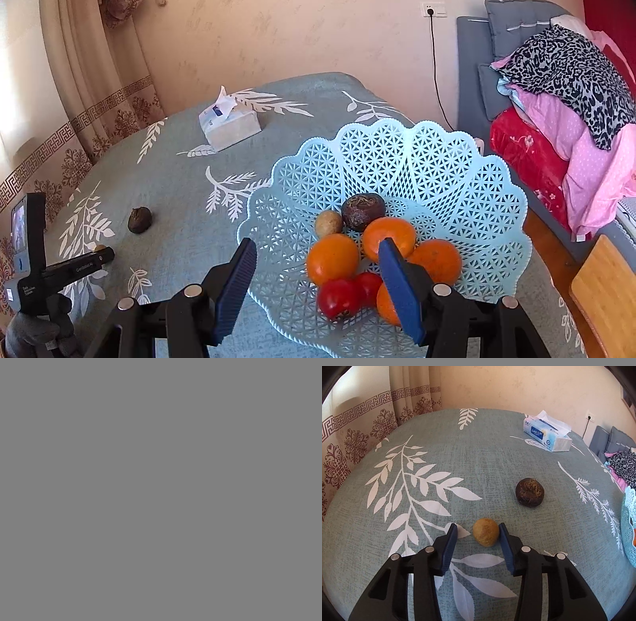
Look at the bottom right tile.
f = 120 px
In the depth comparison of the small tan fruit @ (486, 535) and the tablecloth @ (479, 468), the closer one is the small tan fruit.
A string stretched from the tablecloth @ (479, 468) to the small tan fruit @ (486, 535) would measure 0.11 metres.
